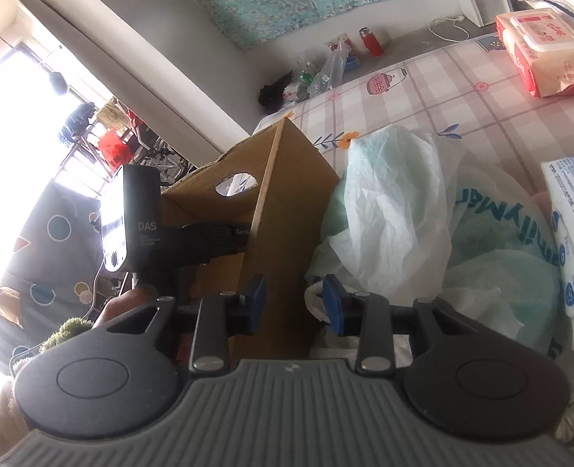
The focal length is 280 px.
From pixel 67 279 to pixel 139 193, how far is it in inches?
109.48

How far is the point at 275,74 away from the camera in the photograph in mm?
2064

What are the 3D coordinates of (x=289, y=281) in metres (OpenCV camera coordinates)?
(0.002, 0.042, 0.244)

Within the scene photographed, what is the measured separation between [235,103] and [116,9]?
3.591 ft

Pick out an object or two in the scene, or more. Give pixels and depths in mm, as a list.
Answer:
- crumpled pale green plastic bag (395, 218): 166 mm
- checked bedsheet (421, 97): 347 mm

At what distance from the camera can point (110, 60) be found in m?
1.369

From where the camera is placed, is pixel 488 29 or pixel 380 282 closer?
pixel 380 282

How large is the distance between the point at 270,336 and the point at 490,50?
1.625 ft

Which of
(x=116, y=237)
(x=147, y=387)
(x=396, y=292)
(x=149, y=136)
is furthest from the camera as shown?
(x=149, y=136)

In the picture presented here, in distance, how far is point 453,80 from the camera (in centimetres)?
31.8

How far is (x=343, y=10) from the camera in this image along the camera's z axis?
1451 mm

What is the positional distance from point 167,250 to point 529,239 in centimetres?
25.9

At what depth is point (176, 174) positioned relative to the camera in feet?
7.887

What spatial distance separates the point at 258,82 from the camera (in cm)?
202.3

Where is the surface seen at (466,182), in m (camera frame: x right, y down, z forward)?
(0.130, -0.035, 0.174)

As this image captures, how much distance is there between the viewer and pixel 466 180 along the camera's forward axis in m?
0.176

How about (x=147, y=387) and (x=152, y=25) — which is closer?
(x=147, y=387)

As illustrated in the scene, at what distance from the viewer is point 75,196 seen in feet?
7.831
